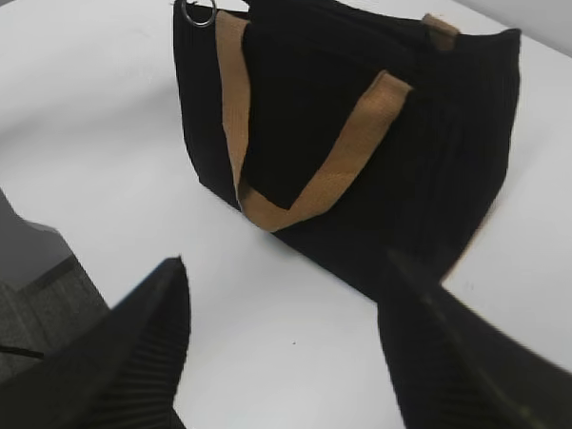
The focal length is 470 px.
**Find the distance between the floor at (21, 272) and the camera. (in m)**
Approx. 1.174 m

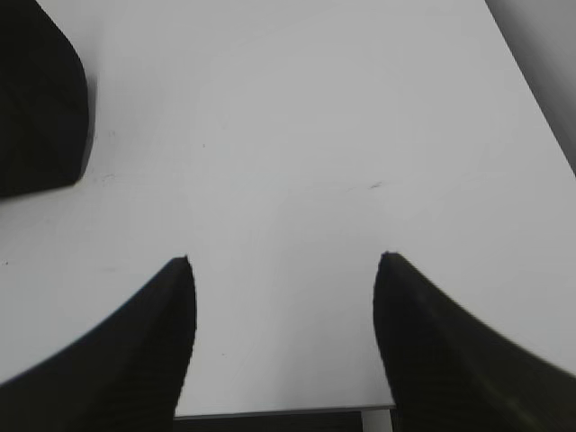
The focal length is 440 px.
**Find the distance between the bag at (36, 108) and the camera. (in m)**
Approx. 0.362 m

